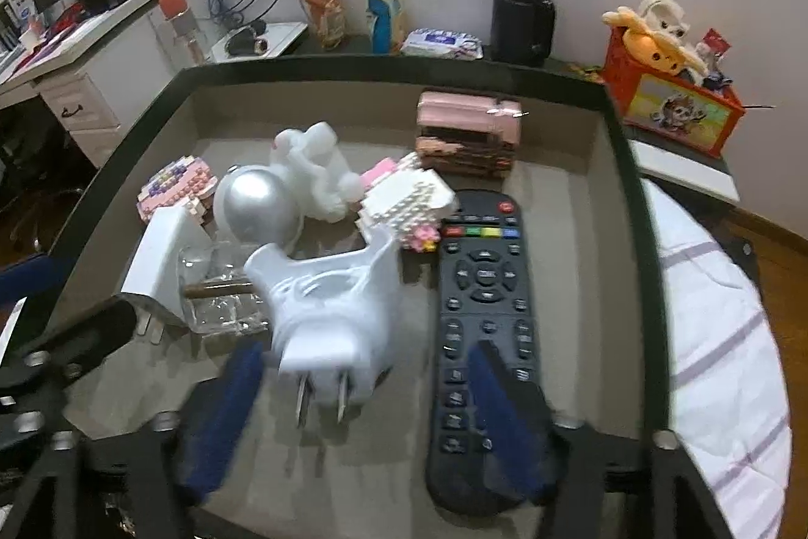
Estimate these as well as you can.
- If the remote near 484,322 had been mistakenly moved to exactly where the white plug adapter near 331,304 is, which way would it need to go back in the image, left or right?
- right
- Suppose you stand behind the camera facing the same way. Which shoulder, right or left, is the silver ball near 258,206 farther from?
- right
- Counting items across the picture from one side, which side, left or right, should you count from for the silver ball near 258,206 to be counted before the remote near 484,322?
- left
